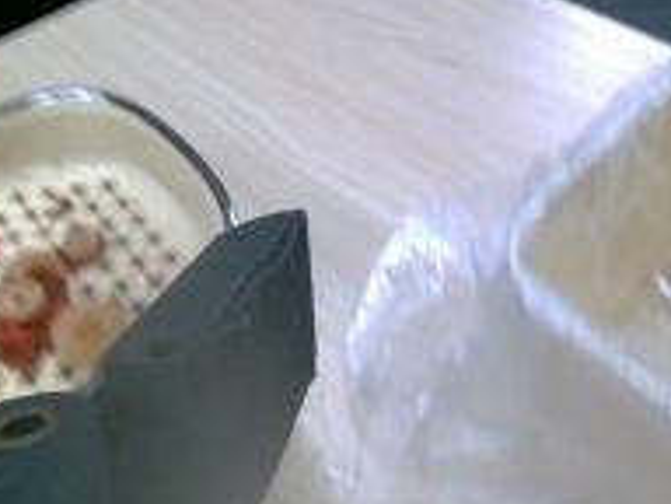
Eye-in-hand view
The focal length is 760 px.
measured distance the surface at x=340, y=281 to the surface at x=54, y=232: 146 mm
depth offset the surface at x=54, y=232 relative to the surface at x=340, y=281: -96 mm
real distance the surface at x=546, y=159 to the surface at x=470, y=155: 47 mm
